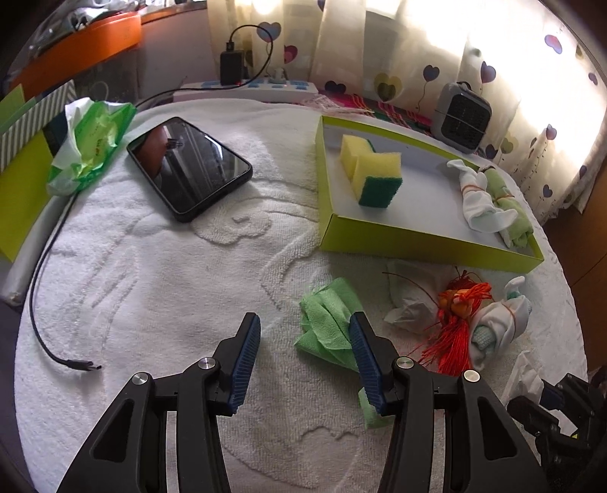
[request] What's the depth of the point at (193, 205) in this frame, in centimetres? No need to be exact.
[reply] 16 centimetres
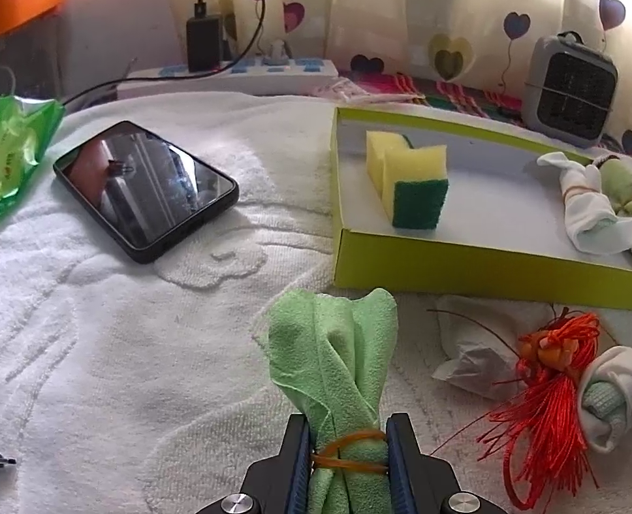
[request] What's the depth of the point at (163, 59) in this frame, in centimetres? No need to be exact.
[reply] 49 centimetres
